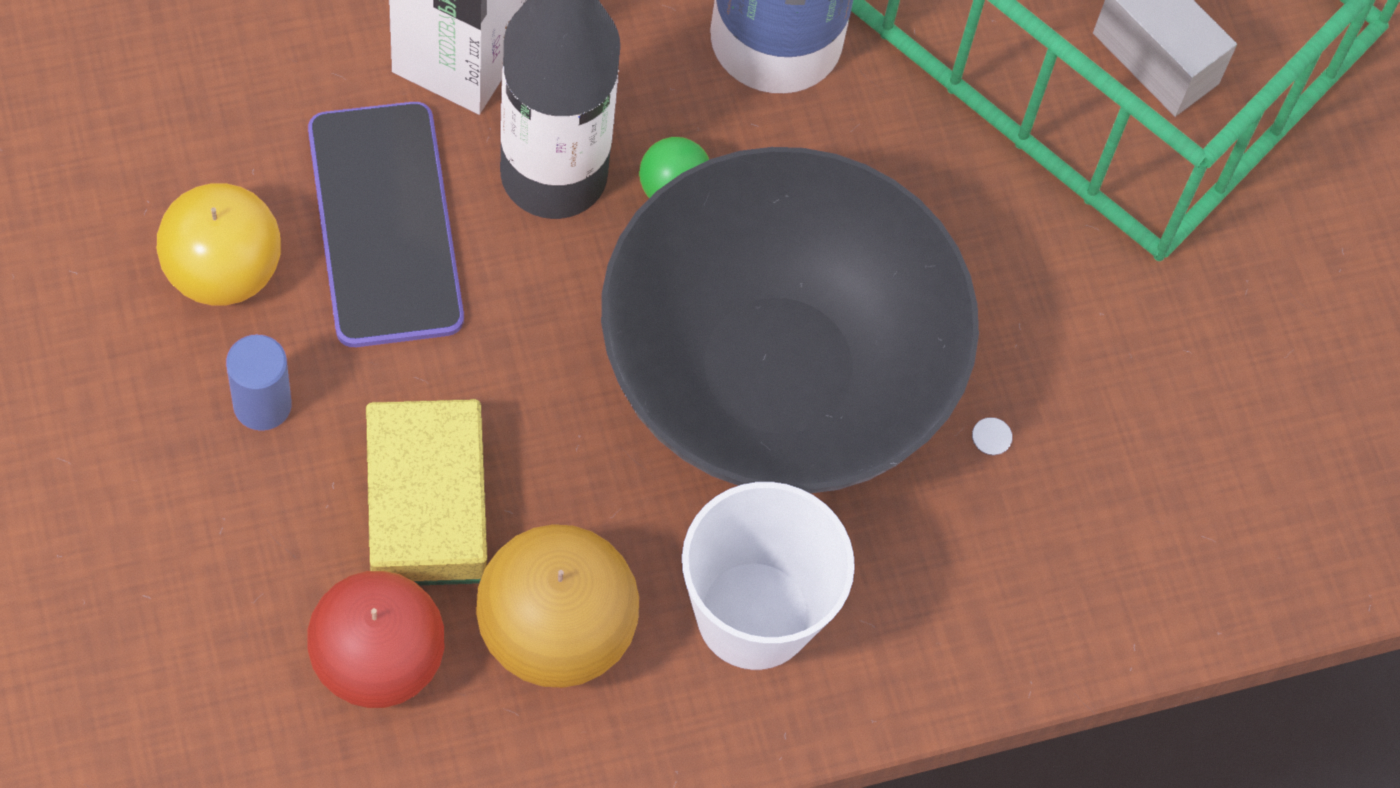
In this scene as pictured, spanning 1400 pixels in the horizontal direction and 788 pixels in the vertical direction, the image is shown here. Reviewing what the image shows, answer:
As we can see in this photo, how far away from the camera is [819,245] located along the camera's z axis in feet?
5.46

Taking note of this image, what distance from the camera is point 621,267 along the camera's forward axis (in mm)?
1608

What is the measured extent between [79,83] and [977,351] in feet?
1.70

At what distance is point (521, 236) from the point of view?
167.4cm

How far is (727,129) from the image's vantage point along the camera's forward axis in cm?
171.1

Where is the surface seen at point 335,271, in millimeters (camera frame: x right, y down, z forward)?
(-197, -66, 1648)

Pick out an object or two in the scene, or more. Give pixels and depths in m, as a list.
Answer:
- block (1167,47): 1.700 m
- cup (765,572): 1.599 m

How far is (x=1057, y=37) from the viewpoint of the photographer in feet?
5.30

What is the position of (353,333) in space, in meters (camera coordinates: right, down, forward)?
(-0.186, -0.032, 1.633)

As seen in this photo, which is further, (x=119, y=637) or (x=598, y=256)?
(x=598, y=256)

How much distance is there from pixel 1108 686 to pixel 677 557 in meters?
0.23

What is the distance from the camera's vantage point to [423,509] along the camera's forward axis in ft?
5.15

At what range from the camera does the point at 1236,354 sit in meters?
1.68

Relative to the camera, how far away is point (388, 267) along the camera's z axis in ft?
5.42

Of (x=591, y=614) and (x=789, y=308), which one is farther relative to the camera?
(x=789, y=308)

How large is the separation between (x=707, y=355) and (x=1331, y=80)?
0.40 m

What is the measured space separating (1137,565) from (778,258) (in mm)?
256

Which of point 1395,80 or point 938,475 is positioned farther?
point 1395,80
